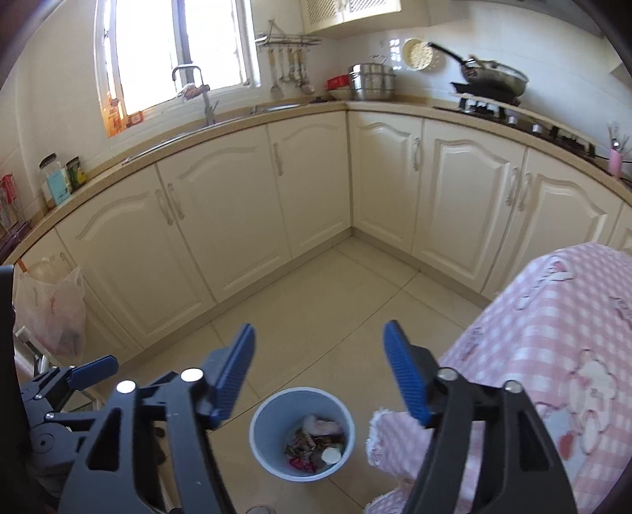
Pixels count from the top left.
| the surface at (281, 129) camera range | 846 mm |
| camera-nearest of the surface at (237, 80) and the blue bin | The blue bin |
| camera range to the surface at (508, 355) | 145 mm |
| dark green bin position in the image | Not in frame |
